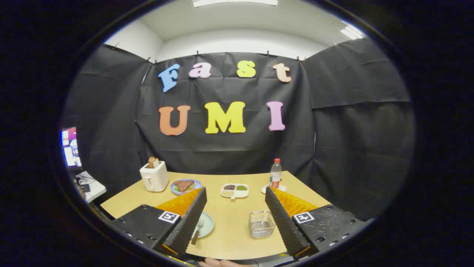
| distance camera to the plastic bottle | 0.593 m |
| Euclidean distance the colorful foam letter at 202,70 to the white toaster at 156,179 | 1.070 m |
